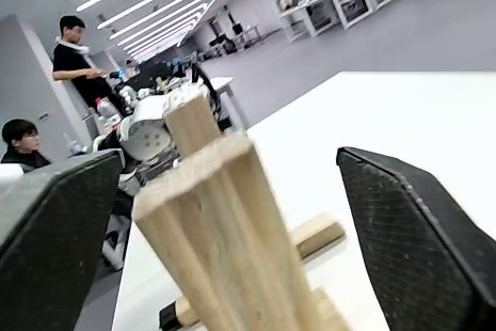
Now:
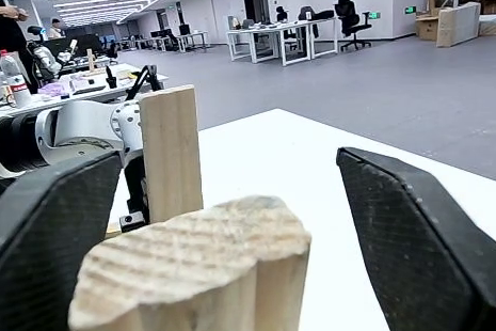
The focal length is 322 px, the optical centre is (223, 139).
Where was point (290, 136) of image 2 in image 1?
[356, 92]
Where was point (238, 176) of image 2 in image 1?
[311, 141]
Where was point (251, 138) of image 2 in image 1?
[318, 105]
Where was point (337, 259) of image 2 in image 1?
hidden
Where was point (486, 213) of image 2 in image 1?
out of view
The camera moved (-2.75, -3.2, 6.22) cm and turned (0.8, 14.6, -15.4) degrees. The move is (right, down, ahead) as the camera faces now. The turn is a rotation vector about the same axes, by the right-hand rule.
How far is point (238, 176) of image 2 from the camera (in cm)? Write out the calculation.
Match in image 1: (311, 141)
Lens distortion: small
Without the rotation = (311, 141) rotated by (-0.8, -14.6, 15.4) degrees = (224, 157)
Parallax in y = 157 - 176 = -19 px
Pixels from centre = 157 - 139 = 18 px
Depth = (focal length * move down - pixels from centre * move ahead) / parallax = (322 * (-3.2) - 18 * 6.22) / (-19) = (-1030.4 - 111.96) / (-19) = -1142.36 / (-19) = 60.1 cm
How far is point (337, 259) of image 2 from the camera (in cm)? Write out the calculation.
Match in image 1: hidden, so can't triangulate
Depth by eye: about 36.4 cm
